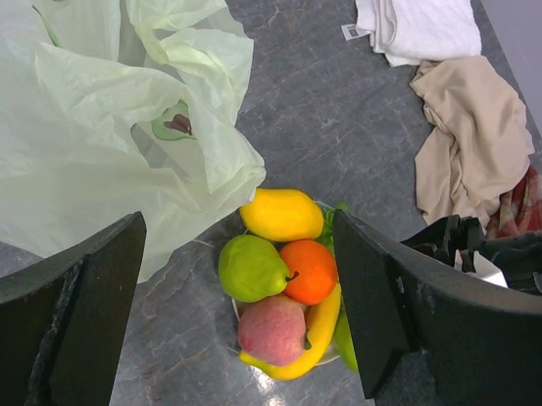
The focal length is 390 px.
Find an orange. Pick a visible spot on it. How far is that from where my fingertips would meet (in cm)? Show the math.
Where the fingertips would meet: at (237, 220), depth ~ 14.9 cm
Orange: at (311, 263), depth ~ 43.8 cm
Ahead = object depth - fingertip depth = 43.8 - 14.9 = 28.9 cm
Right of the fingertips ~ 8.1 cm
Down from the fingertips ~ 8.6 cm
Straight-line distance = sqrt(ahead**2 + right**2 + down**2) = sqrt(28.9**2 + 8.1**2 + 8.6**2) = 31.2 cm
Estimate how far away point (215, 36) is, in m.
0.383
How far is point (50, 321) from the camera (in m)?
0.076
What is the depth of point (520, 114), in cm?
64.0
